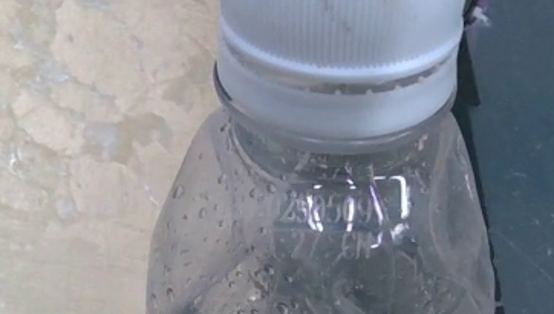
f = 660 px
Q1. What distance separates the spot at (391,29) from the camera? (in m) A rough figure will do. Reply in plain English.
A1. Close to 0.07 metres.

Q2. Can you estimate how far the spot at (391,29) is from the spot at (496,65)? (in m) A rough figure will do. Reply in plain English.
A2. approx 0.45 metres

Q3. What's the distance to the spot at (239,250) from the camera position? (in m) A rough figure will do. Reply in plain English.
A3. 0.09 metres, roughly.

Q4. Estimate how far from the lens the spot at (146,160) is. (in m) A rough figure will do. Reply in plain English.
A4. I'd say 0.37 metres.

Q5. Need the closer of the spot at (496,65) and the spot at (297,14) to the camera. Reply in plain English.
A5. Going with the spot at (297,14).

